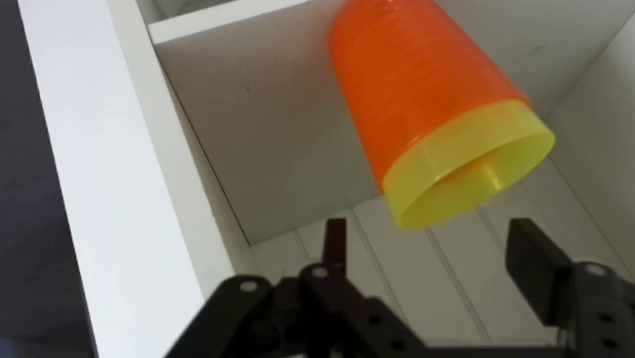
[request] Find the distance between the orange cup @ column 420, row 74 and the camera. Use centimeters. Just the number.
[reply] 17.9
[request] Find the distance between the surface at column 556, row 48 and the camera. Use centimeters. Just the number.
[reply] 33.3
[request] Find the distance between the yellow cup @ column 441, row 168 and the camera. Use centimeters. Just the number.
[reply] 16.3
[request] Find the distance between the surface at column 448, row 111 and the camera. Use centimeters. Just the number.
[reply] 16.8
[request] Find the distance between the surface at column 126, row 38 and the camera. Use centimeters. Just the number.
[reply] 19.3
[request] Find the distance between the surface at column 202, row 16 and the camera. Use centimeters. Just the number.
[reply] 20.1
